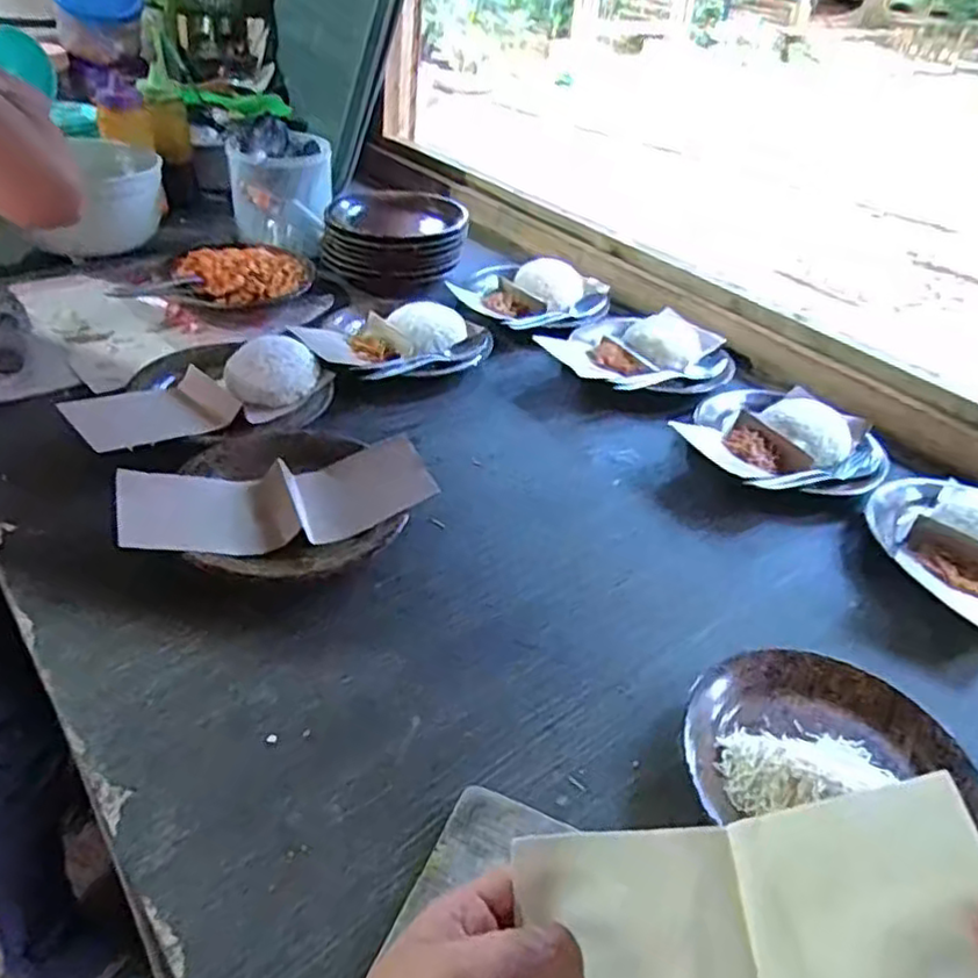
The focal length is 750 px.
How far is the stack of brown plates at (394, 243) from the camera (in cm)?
106.8
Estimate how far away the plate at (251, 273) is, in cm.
94.7
